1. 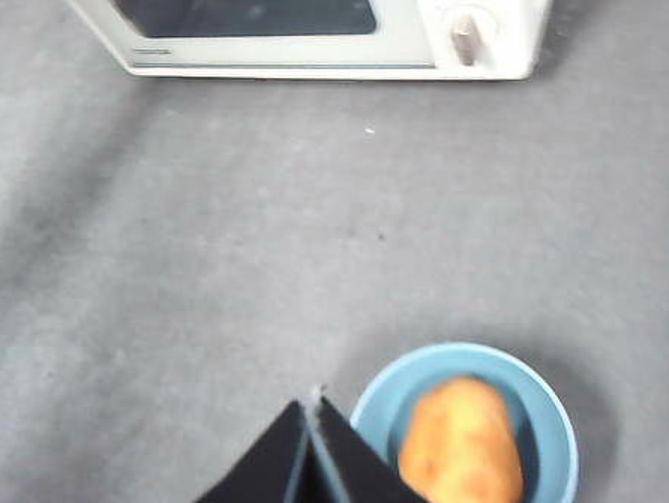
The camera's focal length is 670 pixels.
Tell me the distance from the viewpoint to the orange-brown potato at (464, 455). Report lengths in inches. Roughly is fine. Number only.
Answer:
14
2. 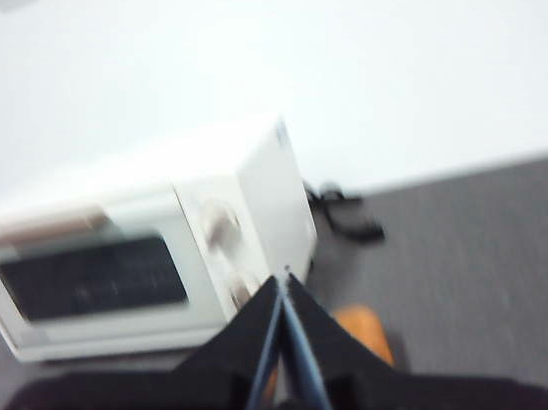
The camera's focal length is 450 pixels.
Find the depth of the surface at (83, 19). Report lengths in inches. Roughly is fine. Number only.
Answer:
30
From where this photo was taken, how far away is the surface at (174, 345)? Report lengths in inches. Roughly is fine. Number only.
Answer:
20
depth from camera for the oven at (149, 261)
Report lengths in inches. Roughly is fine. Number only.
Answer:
18
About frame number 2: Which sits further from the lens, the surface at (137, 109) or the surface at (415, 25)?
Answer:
surface at (137, 109)
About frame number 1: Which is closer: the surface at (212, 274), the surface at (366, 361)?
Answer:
surface at (366, 361)
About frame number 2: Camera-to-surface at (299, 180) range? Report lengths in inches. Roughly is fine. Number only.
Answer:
24
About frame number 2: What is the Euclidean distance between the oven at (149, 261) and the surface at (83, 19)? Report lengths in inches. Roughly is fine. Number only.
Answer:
20
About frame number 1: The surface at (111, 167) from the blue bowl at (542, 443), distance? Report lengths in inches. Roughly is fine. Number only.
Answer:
17
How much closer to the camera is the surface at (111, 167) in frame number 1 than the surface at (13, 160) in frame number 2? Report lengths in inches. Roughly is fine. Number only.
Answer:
11
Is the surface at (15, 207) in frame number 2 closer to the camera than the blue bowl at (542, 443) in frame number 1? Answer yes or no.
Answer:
no
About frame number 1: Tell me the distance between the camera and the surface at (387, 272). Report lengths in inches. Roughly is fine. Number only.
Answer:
19
